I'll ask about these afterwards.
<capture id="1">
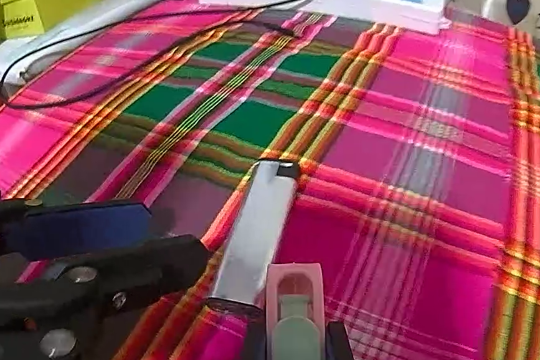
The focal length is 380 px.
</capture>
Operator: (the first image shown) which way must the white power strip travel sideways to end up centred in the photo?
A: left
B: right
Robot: A
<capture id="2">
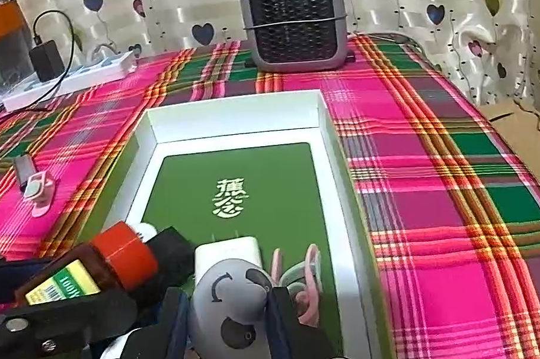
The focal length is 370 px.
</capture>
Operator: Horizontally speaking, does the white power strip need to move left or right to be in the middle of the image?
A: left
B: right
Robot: B
